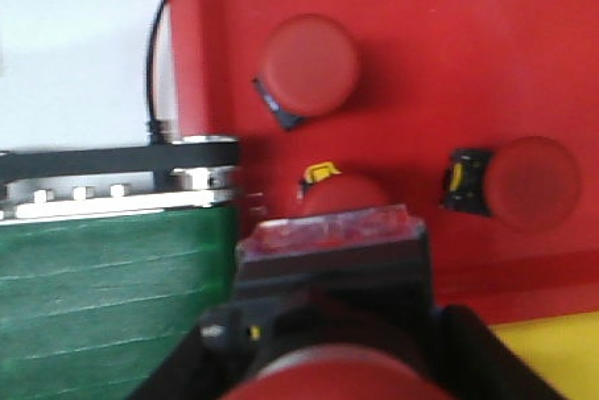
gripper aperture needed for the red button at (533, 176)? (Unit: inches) 1.5
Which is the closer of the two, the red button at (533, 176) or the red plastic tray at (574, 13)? red button
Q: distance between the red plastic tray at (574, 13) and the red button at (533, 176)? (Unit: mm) 126
